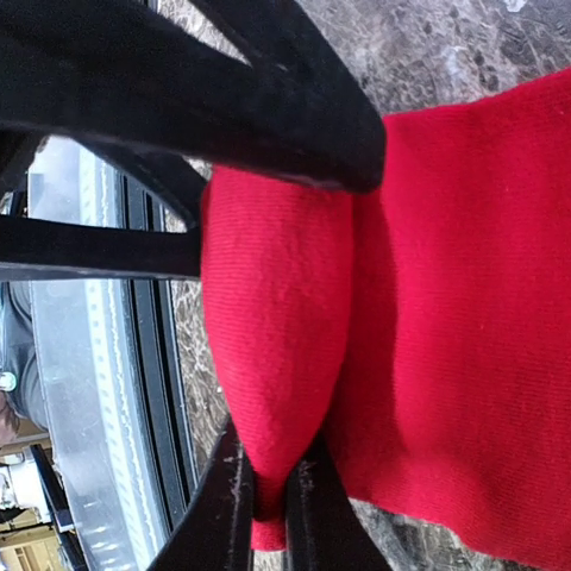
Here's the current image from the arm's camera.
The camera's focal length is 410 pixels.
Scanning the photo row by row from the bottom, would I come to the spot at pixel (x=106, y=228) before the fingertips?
No.

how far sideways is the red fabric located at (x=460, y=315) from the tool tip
Right: 3.0cm.

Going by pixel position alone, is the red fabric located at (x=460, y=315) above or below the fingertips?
Above.

